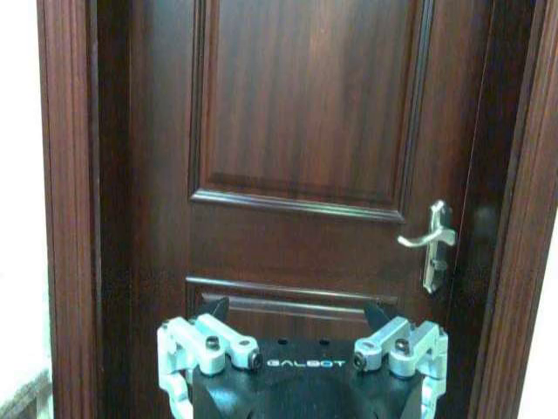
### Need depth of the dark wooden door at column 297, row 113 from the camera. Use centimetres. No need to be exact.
Approximately 55cm.

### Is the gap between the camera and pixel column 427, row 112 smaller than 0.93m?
yes

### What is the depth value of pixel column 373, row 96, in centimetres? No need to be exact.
The camera is 55cm from pixel column 373, row 96.

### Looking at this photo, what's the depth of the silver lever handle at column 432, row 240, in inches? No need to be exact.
Approximately 21in.

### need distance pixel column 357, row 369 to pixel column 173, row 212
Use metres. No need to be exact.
Estimated: 0.51m.

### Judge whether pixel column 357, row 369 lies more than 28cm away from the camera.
no

